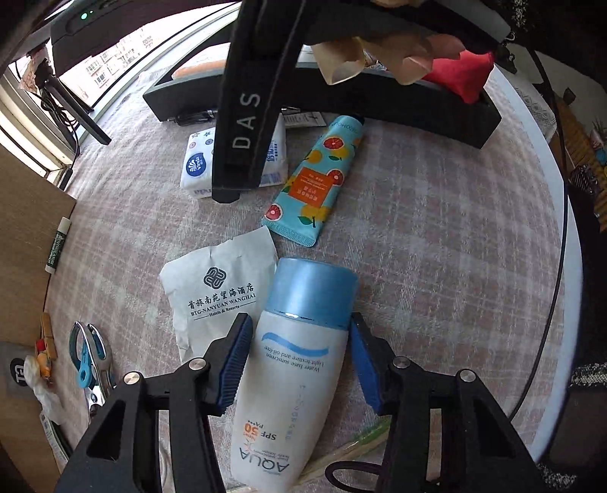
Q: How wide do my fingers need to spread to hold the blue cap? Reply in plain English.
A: The blue cap has a width of 27 mm.
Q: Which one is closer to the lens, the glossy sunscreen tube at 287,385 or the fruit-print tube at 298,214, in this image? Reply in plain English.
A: The nearer to the camera, of the glossy sunscreen tube at 287,385 and the fruit-print tube at 298,214, is the glossy sunscreen tube.
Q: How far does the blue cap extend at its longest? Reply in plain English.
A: The length of the blue cap is about 39 mm.
